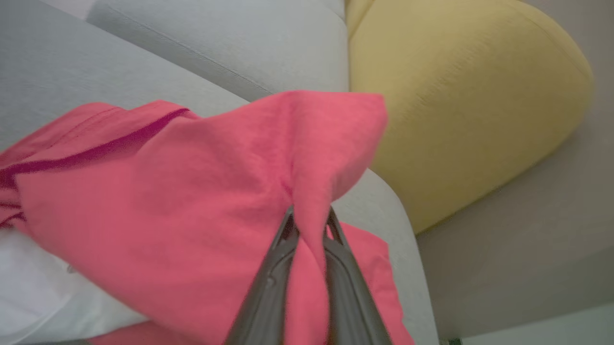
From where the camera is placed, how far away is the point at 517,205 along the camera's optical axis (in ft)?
1.510

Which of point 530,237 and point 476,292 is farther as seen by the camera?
point 476,292

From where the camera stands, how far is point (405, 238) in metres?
0.358

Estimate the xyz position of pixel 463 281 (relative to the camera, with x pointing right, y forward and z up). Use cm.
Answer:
(33.6, 50.4, -19.5)

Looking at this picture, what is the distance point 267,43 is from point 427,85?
0.369 m

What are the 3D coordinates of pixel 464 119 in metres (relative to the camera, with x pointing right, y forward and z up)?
(0.267, 0.398, 0.123)

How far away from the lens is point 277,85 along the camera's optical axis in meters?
0.477

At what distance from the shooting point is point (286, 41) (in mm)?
615

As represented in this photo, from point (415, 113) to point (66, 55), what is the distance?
0.488m

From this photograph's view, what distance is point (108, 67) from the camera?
25.5 cm

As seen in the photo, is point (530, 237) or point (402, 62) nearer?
point (530, 237)

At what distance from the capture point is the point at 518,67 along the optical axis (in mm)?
344

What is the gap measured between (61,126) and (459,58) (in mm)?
510

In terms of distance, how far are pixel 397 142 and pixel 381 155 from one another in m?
0.042

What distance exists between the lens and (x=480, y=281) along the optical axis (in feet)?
1.557

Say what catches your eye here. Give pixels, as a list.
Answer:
- red cloth (191,191)

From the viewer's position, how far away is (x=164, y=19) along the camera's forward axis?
426 mm

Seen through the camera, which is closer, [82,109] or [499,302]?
[82,109]
